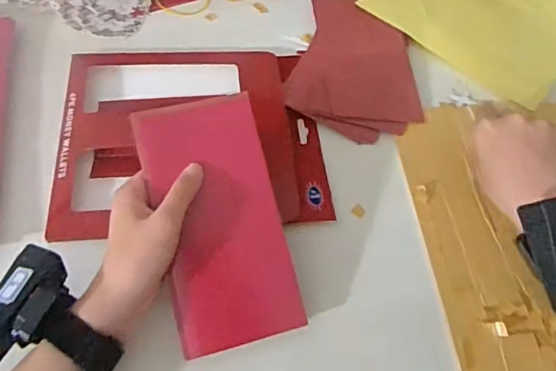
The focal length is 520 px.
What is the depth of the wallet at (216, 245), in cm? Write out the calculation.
Endpoints: (190, 102), (246, 345)
Actual size ≈ 18.4 cm
Apparent size = sqrt((246 - 190)^2 + (345 - 102)^2) = 249 px
Distance from the camera = focal length * actual size / apparent size = 520 * 18.4 / 249 = 38.4 cm
